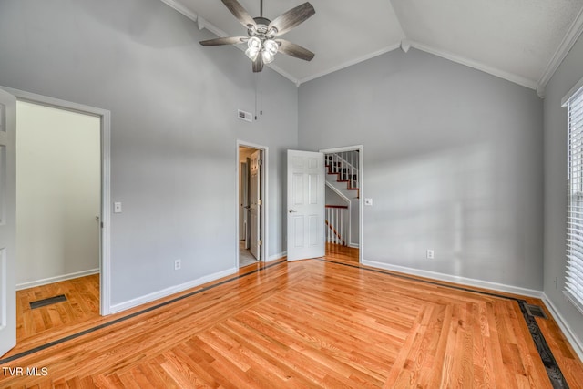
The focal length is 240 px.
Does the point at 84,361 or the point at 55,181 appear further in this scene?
the point at 55,181

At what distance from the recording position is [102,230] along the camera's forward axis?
2.43 meters

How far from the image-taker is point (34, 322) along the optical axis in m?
2.32

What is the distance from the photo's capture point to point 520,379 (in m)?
1.61

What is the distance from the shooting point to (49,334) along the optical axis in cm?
213

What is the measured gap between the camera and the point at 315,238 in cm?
468

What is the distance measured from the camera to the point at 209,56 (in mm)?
3383

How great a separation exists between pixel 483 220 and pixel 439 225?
51 cm

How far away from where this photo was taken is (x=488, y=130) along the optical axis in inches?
122

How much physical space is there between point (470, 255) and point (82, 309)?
481 cm

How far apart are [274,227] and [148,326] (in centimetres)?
259

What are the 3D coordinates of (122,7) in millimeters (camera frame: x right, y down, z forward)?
(-1835, -2027, 2557)

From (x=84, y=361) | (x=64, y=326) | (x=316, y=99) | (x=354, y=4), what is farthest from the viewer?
(x=316, y=99)

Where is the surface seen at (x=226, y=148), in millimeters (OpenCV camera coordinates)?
(-996, -710, 3600)

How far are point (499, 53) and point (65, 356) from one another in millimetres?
5079

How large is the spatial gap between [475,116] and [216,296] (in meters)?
4.14

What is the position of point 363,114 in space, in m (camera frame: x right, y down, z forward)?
(1.27, -1.41, 4.13)

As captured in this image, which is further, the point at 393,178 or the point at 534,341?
the point at 393,178

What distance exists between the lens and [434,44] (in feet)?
10.8

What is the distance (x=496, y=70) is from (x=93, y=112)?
4713 millimetres

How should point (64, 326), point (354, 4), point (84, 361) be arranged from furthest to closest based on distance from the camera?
point (354, 4), point (64, 326), point (84, 361)

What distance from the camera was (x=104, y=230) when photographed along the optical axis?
2.43m
